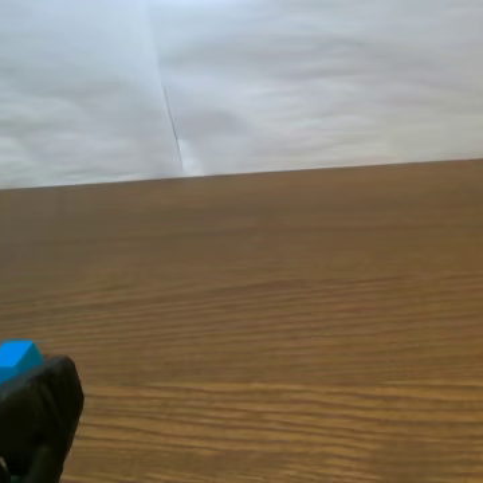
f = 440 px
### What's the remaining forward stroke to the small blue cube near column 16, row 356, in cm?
17.7 cm

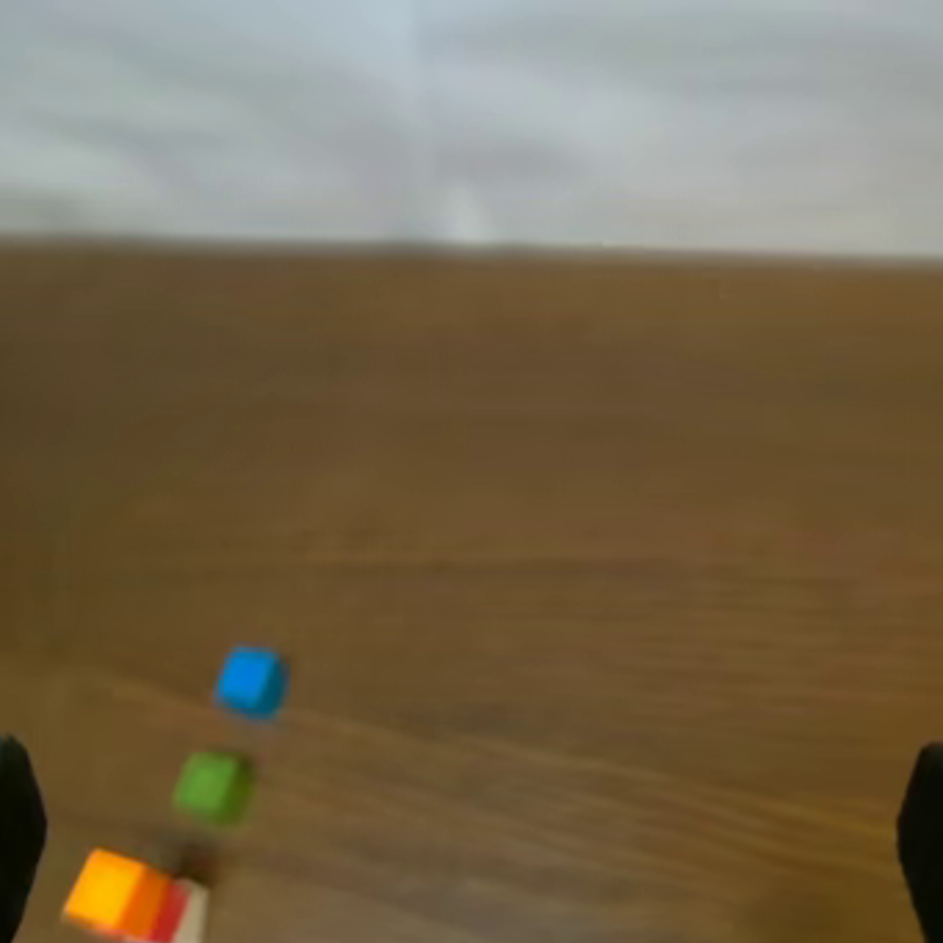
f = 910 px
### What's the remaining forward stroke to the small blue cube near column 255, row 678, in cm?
30.8 cm

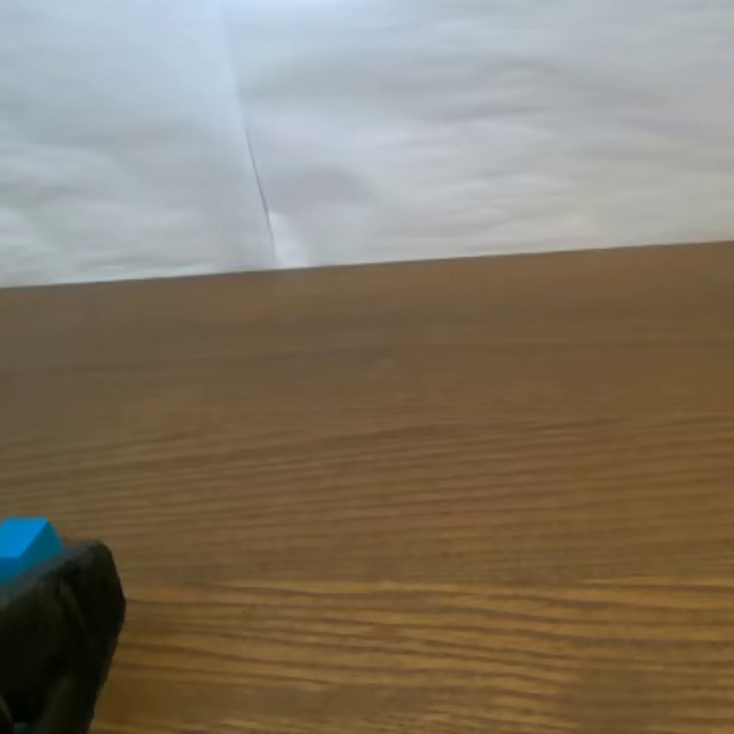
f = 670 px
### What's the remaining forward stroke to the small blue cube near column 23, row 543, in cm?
17.6 cm

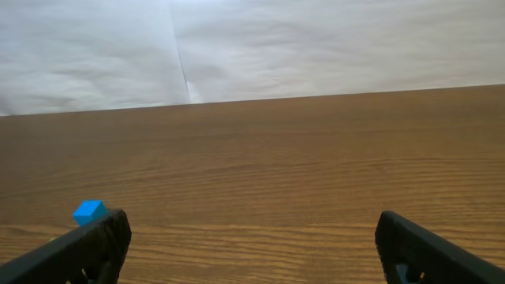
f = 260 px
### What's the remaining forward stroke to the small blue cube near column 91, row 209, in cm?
17.7 cm

